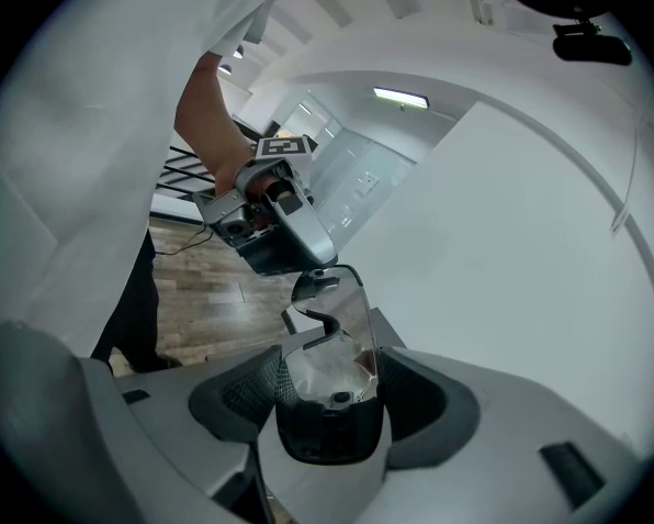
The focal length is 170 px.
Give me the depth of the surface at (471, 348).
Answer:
Approximately 55.2 centimetres
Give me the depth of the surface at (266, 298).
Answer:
Approximately 134.8 centimetres
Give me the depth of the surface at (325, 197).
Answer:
Approximately 351.3 centimetres
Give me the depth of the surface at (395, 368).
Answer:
Approximately 7.0 centimetres
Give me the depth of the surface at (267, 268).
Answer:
Approximately 20.6 centimetres
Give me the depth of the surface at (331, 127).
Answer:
Approximately 340.1 centimetres
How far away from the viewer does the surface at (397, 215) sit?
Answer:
Approximately 83.6 centimetres
